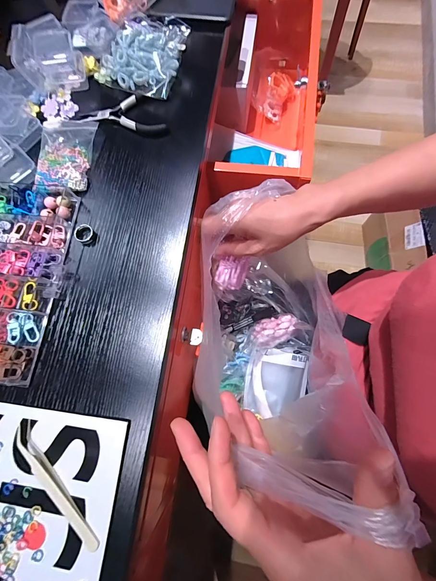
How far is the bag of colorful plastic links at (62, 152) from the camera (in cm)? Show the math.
Edges: (71, 120), (60, 188)
Physical span parallel to the image plane ≈ 8.2 cm
Span in pixels = √((71 − 60)² + (188 − 120)²) = 69 px
Focal length ≈ 270 px
Distance from the camera = focal length × physical span / span in pixels = 270 × 8.2 / 69 = 32.1 cm
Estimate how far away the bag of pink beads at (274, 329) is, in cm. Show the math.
Edges: (250, 337), (297, 325)
Physical span parallel to the image plane ≈ 7.5 cm
Span in pixels = √((297 − 250)² + (337 − 325)²) = 49 px
Distance from the camera = focal length × physical span / span in pixels = 270 × 7.5 / 49 = 41.3 cm
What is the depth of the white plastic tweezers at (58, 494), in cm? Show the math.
Edges: (18, 425), (91, 552)
Physical span parallel to the image plane ≈ 12.7 cm
Span in pixels = √((91 − 18)² + (552 − 425)²) = 146 px
Distance from the camera = focal length × physical span / span in pixels = 270 × 12.7 / 146 = 23.5 cm
